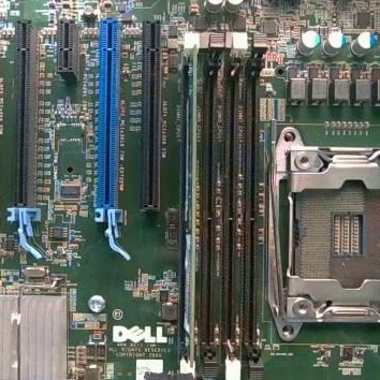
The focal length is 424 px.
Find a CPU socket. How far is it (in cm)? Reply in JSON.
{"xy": [347, 233], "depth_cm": 20.5}
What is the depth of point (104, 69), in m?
0.20
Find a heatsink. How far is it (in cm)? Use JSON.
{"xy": [18, 337], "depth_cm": 20.2}
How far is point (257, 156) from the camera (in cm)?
20.3
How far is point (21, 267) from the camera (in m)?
0.21
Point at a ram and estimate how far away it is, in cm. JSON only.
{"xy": [188, 207], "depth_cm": 19.4}
